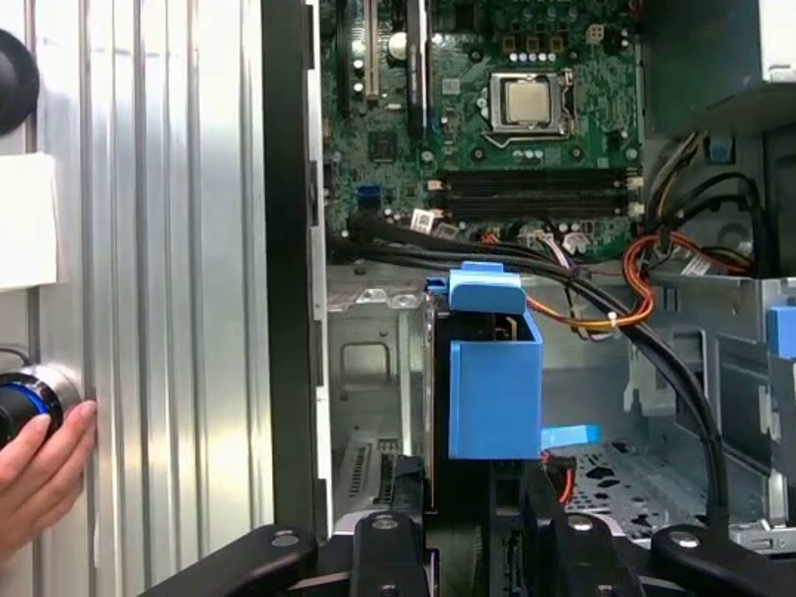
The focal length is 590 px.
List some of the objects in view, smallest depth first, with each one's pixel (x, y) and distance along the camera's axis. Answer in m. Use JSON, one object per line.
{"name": "blue drive bracket", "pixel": [496, 385], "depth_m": 0.122}
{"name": "black cable bundle", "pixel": [687, 206], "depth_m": 0.458}

